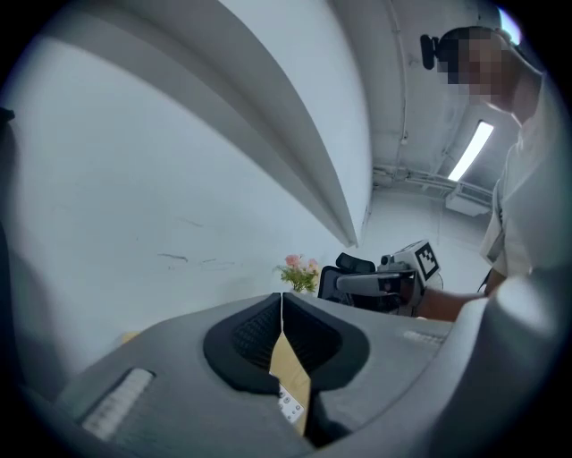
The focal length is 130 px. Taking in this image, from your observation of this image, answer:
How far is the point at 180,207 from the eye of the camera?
0.285m

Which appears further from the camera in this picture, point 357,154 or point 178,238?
point 357,154

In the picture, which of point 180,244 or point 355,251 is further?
point 355,251

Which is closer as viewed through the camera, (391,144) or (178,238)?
(178,238)

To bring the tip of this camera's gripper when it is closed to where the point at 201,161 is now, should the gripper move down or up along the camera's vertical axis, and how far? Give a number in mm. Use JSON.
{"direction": "up", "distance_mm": 225}

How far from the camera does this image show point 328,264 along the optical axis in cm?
146.7

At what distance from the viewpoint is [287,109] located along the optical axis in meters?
0.333

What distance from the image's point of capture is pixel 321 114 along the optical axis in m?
0.376

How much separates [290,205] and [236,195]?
29.7 centimetres

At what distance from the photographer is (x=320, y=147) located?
0.453 m

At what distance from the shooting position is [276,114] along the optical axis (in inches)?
14.44

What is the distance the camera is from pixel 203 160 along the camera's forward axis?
29.9cm

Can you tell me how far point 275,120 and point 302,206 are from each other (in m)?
0.447

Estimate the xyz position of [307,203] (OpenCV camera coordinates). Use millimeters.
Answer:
(127, -141, 773)

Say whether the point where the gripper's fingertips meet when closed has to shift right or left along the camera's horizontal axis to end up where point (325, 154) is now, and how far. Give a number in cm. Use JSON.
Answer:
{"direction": "right", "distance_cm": 15.2}

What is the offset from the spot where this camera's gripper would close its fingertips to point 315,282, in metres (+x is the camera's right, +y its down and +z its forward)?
(0.098, 0.141, 0.345)

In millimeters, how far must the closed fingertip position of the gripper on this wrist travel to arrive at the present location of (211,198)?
344

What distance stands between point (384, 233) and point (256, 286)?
318.0cm

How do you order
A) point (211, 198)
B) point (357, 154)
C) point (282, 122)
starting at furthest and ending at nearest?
point (357, 154)
point (282, 122)
point (211, 198)

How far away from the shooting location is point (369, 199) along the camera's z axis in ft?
8.252

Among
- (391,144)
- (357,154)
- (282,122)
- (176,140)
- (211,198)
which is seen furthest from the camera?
(391,144)

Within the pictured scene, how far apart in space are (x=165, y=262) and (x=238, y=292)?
11.80 inches

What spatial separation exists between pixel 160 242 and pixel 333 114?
0.756 metres

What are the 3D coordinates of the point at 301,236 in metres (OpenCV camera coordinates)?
(0.098, 0.054, 0.803)

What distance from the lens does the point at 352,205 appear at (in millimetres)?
1054

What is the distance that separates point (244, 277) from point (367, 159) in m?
1.975

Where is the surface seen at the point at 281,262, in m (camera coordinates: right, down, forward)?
(-0.017, 0.184, 0.694)
